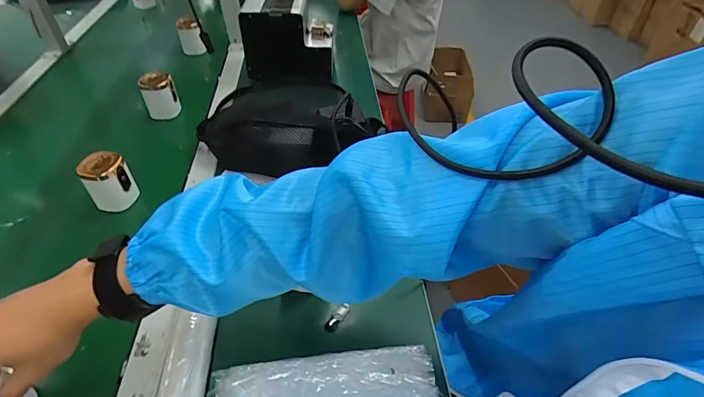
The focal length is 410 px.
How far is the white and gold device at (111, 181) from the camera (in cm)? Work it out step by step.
Edges: (92, 152), (126, 210)
Physical size ≈ 9.9 cm
Apparent size = sqrt((126 - 92)^2 + (210 - 152)^2) = 67 px
Distance = focal length * physical size / apparent size = 410 * 9.9 / 67 = 60.6 cm
